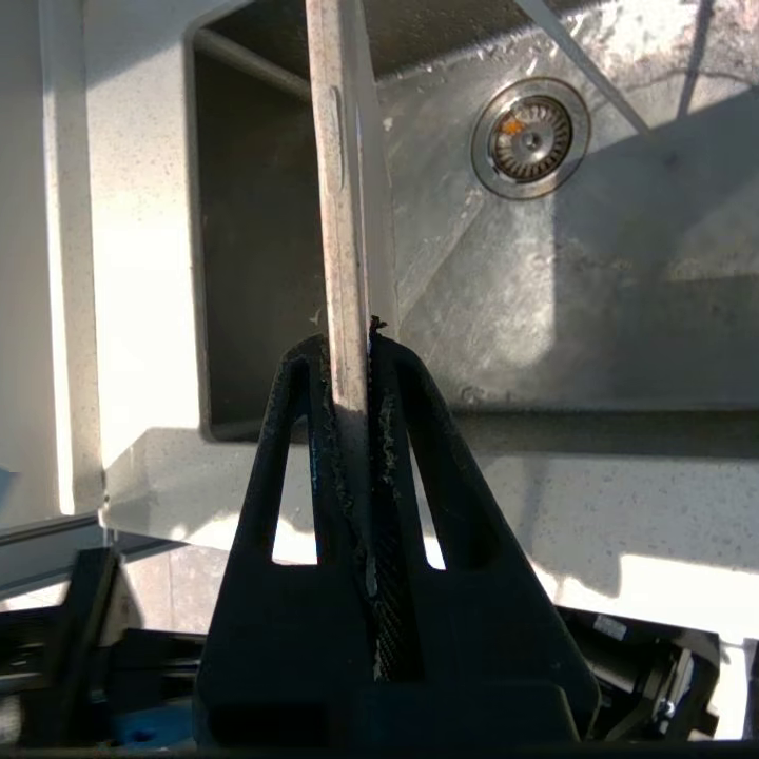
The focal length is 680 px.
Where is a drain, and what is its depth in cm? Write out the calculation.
Pixel: (529, 140)
Edges: (530, 80), (530, 197)
Apparent size = 197 − 80 = 117 px
True size ≈ 11.3 cm
Depth = focal length × true size / apparent size = 680 × 11.3 / 117 = 65.7 cm
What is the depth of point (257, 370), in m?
0.723
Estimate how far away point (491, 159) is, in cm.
68.1
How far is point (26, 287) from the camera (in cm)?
72.5
